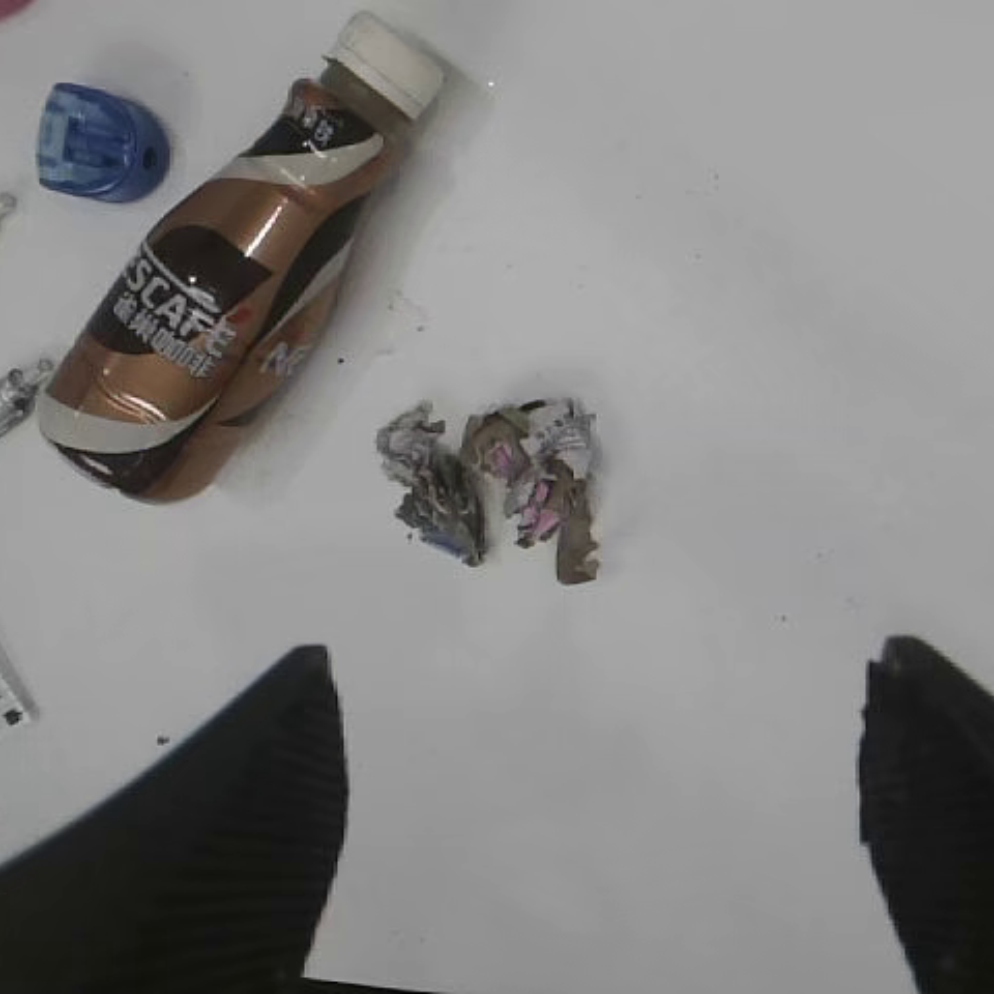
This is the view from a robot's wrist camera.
Question: So in this frame, is the gripper off to the right or the left of the blue sharpener?
Answer: right

Question: Along the horizontal axis, is the paper scraps right of the end effector? (Y/N)
Answer: N

Question: Please indicate whether the coffee bottle is to the left or right of the robot's gripper in the image.
Answer: left

